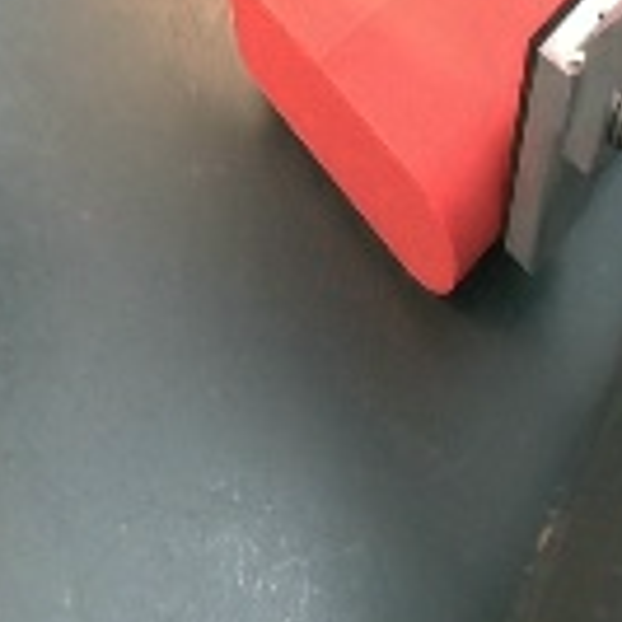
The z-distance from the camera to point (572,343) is 0.137 m.
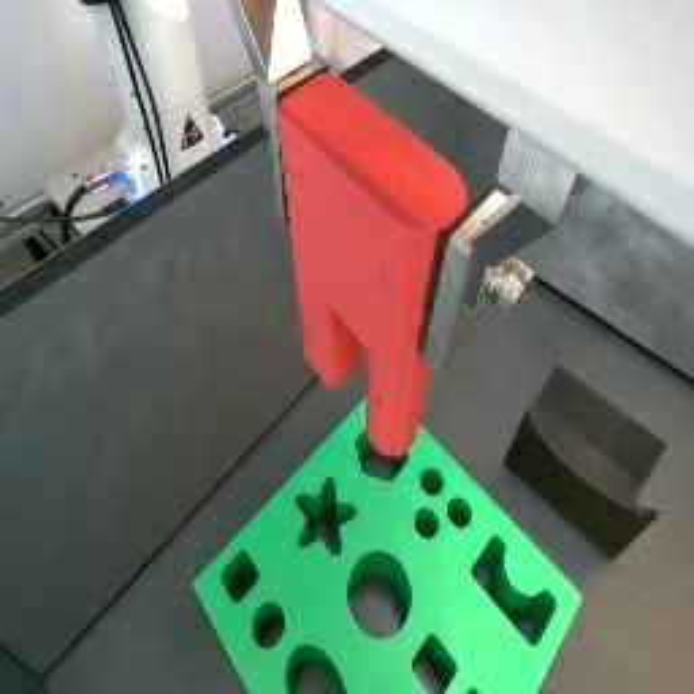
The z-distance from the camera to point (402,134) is 0.127 m.
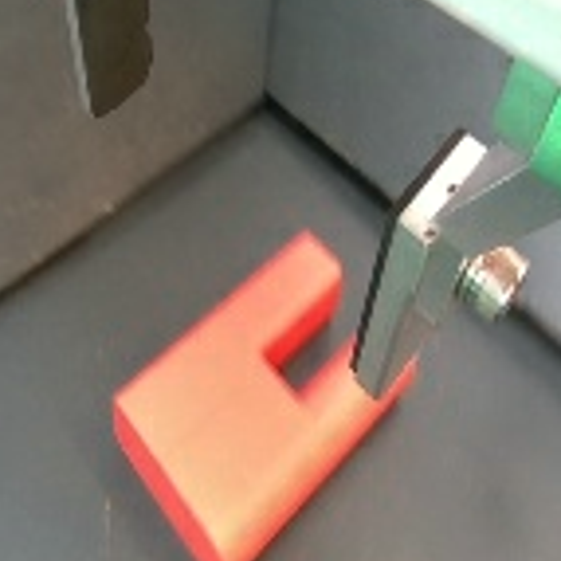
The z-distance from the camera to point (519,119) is 0.090 m.
